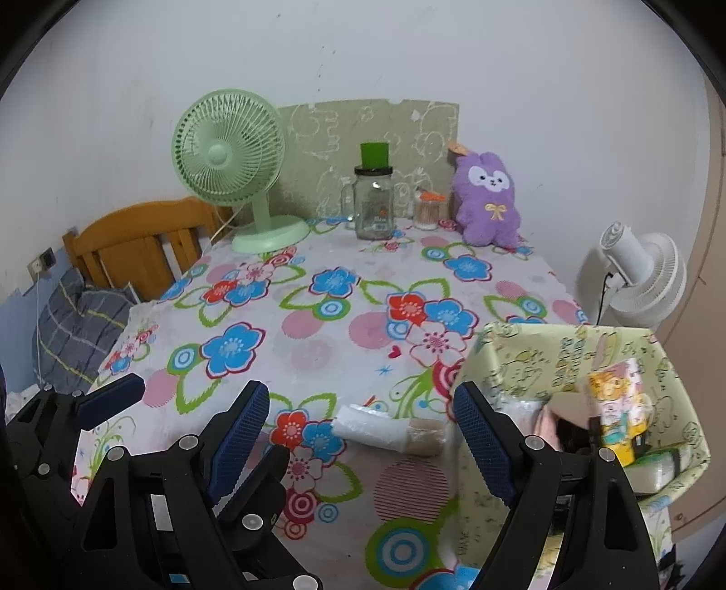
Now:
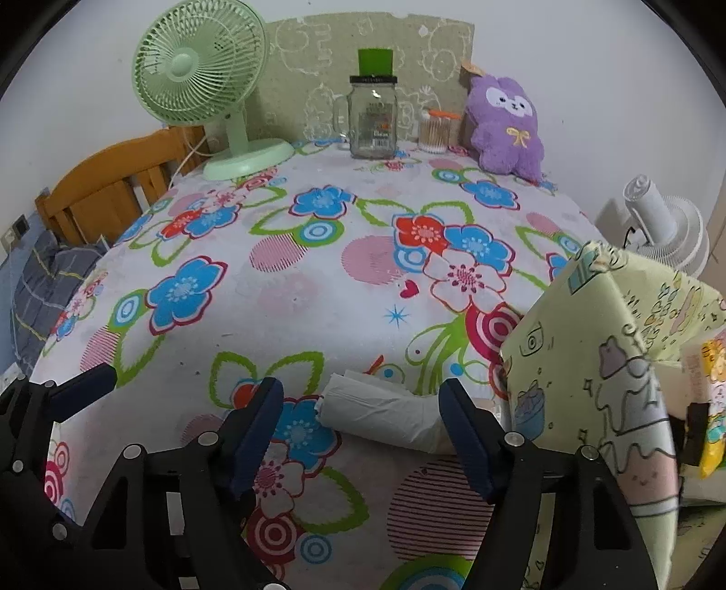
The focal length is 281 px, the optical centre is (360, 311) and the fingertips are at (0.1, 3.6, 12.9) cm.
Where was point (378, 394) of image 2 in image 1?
[371, 418]
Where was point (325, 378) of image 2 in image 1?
[337, 409]
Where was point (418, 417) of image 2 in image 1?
[395, 431]
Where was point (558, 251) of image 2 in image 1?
[518, 313]
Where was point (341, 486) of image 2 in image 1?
[346, 473]
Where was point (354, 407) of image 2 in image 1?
[356, 425]
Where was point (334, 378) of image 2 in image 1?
[343, 409]
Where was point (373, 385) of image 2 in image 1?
[368, 412]
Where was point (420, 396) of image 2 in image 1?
[397, 419]
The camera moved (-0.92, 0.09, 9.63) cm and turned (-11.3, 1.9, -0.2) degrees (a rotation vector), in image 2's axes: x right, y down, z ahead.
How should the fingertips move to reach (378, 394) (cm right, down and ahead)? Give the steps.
In image 1: (371, 418)
Lens distortion: too large to triangulate
Depth by eye ≈ 13.3 cm
Right of the camera ≈ 0.9 cm
Down from the camera ≈ 4.1 cm
Offset = (right, down, depth) − fingertips = (0.9, 4.1, 13.3) − (0.1, 3.6, 12.9) = (0.8, 0.5, 0.4) cm
Between the fingers? yes
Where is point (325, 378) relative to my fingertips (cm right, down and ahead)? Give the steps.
In image 1: (337, 409)
Lens distortion: too large to triangulate
Depth by eye ≈ 15.7 cm
Right of the camera ≈ -2.0 cm
Down from the camera ≈ 3.9 cm
Offset = (right, down, depth) − fingertips = (-2.0, 3.9, 15.7) − (0.1, 3.6, 12.9) = (-2.1, 0.3, 2.8) cm
Between the fingers? no
